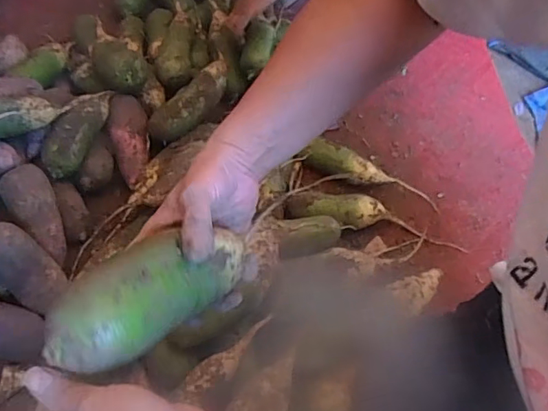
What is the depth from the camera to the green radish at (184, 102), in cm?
87.3
